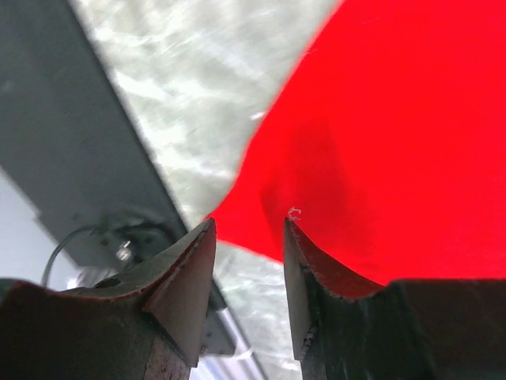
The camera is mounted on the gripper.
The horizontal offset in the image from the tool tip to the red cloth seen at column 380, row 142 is 6.9 cm to the right.
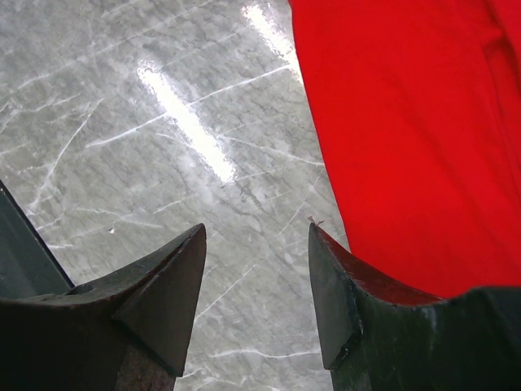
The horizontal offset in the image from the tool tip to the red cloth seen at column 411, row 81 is 10.6 cm to the right.
